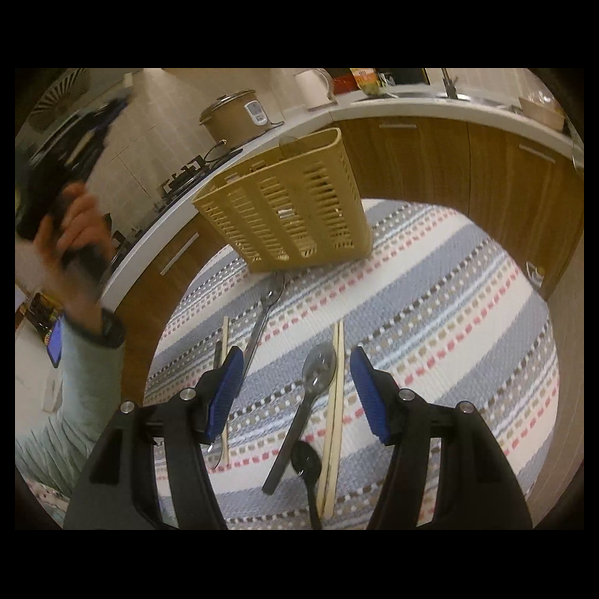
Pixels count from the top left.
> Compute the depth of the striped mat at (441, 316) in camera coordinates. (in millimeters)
Somewhere near 182 millimeters.
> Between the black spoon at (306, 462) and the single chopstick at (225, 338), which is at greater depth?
The single chopstick is further.
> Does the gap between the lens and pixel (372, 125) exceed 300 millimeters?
Yes
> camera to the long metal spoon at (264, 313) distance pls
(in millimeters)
Close to 279 millimeters.
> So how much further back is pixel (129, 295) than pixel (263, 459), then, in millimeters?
Pixel (129, 295) is 248 millimeters farther back.
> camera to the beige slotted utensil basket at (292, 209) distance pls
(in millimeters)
About 216 millimeters from the camera.
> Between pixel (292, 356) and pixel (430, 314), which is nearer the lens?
The nearer one is pixel (430, 314).
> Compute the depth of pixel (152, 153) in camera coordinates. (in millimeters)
About 682 millimeters.
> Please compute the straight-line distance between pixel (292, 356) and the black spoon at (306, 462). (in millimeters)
My estimate is 115 millimeters.
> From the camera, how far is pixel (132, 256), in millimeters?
Estimated at 401 millimeters.
